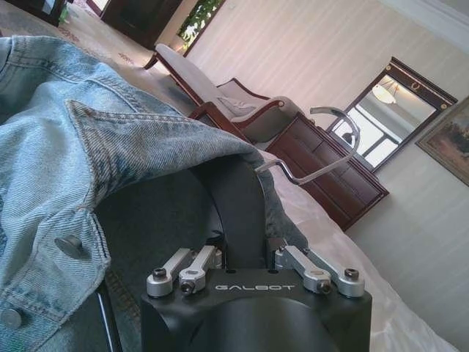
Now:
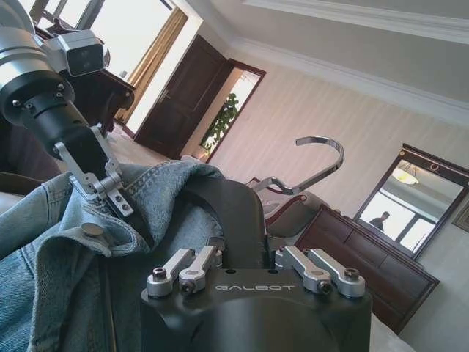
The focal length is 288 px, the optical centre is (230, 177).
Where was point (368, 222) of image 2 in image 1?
[340, 136]
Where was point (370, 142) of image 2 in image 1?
[359, 52]
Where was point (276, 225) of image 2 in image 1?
[249, 129]
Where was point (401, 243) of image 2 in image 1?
[366, 158]
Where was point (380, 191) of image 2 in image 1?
[356, 107]
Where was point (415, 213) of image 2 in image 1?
[384, 133]
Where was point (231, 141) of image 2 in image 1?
[212, 34]
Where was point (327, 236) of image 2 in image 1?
[298, 144]
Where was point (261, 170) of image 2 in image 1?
[241, 71]
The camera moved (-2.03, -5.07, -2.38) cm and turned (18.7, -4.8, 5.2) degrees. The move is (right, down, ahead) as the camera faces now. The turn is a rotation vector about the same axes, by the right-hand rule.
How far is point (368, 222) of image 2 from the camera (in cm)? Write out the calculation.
Same point in image 1: (340, 136)
Lens distortion: small
Corrected for the turn = (340, 136) rotated by (-18.7, 4.8, -5.2) degrees = (369, 220)
Parallax in y = 220 - 222 = -2 px, too small to triangulate
Estimated depth ≈ 311.0 cm
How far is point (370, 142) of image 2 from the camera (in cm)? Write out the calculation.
Same point in image 1: (359, 52)
Lens distortion: small
Corrected for the turn = (359, 52) rotated by (-18.7, 4.8, -5.2) degrees = (369, 139)
Parallax in y = 139 - 142 = -3 px, too small to triangulate
Estimated depth ≈ 336.2 cm
